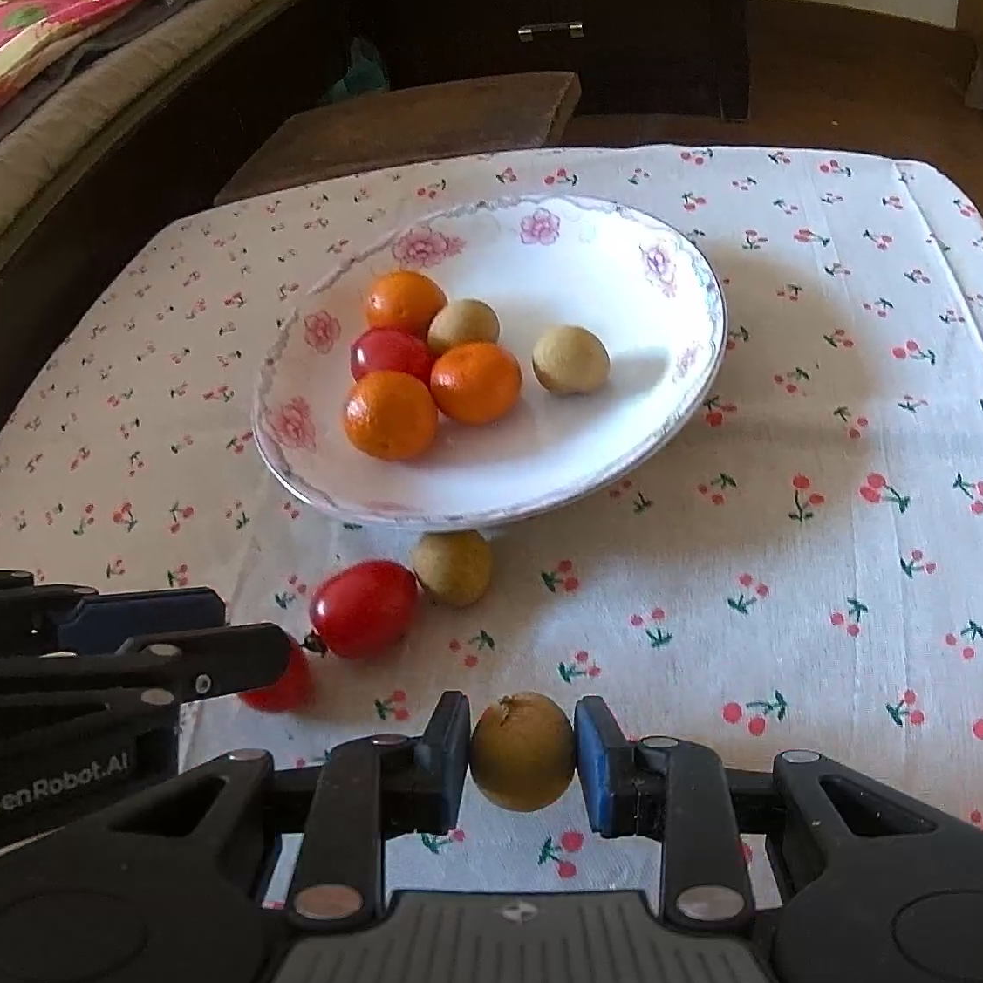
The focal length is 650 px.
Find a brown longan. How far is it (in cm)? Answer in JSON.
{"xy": [521, 752], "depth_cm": 12.4}
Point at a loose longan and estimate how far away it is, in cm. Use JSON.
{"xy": [453, 565], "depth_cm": 20.6}
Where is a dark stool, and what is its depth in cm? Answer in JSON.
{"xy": [407, 119], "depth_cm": 42.9}
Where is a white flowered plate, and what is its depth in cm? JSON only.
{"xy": [651, 440], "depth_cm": 19.1}
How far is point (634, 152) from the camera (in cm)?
33.3
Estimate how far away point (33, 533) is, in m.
0.285
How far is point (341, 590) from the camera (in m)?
0.205
